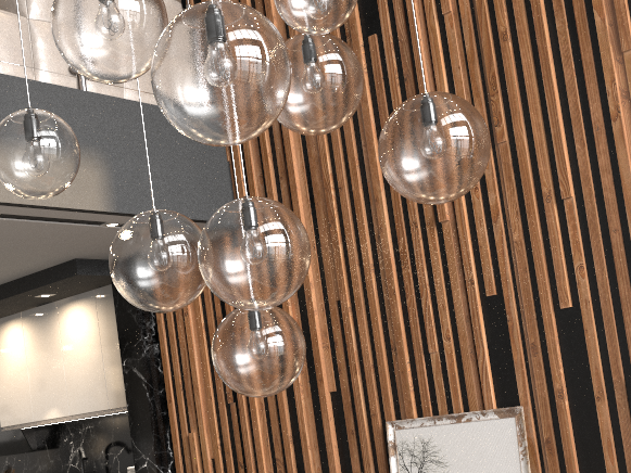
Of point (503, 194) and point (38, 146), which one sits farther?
point (503, 194)

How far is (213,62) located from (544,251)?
293cm

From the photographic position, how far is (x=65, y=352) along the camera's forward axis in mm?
6392

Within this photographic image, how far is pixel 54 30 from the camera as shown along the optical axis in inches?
70.5

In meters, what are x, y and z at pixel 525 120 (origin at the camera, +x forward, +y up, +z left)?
(4.30, 0.49, -0.91)

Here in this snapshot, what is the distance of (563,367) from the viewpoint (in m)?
4.11

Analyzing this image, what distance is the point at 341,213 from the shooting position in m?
4.90

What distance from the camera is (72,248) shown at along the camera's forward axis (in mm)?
5352

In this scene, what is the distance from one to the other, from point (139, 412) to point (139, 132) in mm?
1726

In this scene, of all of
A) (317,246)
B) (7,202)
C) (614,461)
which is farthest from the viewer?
(317,246)

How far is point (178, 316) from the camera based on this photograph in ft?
18.3

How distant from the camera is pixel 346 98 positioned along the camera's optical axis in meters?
2.26

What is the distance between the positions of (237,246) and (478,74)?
279 cm

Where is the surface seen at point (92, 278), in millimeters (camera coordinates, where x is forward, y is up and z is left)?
(5807, -255, 1373)

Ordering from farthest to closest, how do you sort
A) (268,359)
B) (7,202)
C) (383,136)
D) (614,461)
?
(7,202), (614,461), (268,359), (383,136)

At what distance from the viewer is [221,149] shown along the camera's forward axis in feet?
17.6

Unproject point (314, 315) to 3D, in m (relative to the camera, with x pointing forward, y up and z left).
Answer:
(4.92, -0.41, 0.01)

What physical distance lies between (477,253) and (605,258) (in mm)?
593

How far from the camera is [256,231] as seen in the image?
190 cm

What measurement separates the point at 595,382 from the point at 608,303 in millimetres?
333

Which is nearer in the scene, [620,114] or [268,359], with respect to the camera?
[268,359]

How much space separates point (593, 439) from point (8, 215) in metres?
2.81

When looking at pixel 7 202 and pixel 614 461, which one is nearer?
pixel 614 461
